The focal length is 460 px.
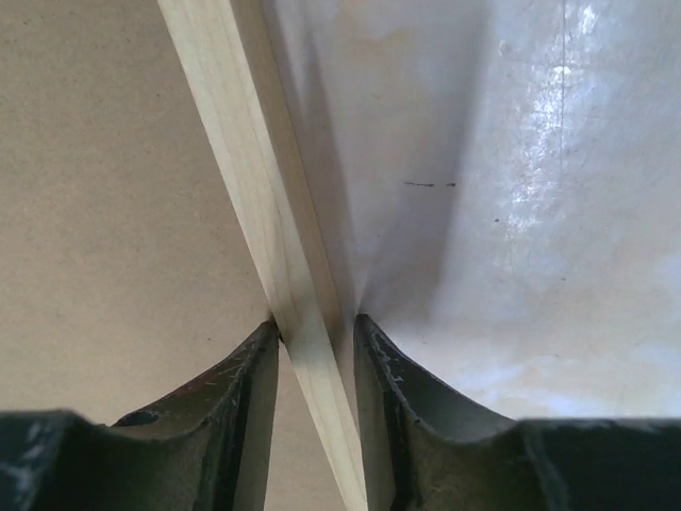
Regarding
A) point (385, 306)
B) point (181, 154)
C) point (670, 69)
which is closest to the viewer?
point (670, 69)

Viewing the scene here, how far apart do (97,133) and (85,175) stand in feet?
0.050

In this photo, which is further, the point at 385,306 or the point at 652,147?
the point at 385,306

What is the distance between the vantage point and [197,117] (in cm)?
11.3

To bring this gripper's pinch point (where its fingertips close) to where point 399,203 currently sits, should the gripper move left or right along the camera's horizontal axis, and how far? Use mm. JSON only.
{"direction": "right", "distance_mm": 24}

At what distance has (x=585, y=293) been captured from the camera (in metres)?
0.127

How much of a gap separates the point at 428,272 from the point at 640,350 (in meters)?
0.067

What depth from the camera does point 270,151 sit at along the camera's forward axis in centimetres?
10.8

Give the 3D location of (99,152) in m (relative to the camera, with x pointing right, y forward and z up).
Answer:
(-0.066, 0.124, 0.028)

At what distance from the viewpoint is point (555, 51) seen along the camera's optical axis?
0.309 ft

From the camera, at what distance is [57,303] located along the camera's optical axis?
168 millimetres

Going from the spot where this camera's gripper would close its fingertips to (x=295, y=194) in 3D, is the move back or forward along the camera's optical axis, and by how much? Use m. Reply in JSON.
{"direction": "back", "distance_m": 0.032}

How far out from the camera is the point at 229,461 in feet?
0.246

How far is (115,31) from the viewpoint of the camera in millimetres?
105

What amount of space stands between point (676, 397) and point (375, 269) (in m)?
0.102

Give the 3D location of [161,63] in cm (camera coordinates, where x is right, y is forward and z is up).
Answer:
(-4.3, 10.7, 4.5)

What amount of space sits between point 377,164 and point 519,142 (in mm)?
33

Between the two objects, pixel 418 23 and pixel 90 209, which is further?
pixel 90 209

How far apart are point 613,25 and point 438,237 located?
5.9 centimetres

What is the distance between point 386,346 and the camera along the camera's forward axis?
0.113 metres

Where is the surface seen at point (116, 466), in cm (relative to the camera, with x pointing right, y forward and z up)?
(-2.1, 4.1, -2.0)

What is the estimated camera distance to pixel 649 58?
0.302 feet

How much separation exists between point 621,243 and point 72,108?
0.475 ft

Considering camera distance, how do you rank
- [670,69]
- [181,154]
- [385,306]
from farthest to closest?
[385,306] → [181,154] → [670,69]

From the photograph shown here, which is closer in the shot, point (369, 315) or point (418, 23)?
point (418, 23)

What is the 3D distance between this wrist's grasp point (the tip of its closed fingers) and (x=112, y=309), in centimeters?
7.6

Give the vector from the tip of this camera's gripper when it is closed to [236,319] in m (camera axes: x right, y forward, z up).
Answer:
(-0.027, 0.006, 0.000)
